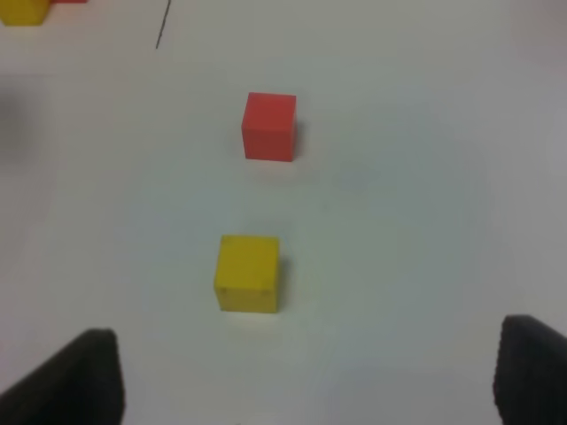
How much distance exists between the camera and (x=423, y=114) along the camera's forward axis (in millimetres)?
503

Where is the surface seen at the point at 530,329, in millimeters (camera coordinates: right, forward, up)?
(48, 107, -23)

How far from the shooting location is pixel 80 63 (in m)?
0.551

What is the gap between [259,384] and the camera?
35.9 cm

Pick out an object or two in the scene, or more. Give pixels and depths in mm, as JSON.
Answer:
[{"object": "yellow block", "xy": [248, 274], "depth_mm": 362}, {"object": "red block", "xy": [270, 127], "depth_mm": 437}]

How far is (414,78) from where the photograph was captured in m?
0.532

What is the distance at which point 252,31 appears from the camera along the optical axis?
1.895ft

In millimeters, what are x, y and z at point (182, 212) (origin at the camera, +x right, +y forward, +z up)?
(-84, 442, 1)

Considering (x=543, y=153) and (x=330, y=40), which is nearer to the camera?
(x=543, y=153)

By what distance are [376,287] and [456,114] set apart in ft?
0.658

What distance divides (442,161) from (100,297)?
300 millimetres

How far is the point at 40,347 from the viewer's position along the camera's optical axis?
37.5 centimetres

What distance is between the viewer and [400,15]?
0.589 m

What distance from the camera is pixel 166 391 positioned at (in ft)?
1.169

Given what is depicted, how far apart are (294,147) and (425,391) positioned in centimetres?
23.2

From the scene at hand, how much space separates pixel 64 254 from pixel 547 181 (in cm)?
39.5

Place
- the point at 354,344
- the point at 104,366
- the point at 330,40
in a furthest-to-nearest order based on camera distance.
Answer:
the point at 330,40 → the point at 354,344 → the point at 104,366

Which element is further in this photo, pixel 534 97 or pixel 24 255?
pixel 534 97
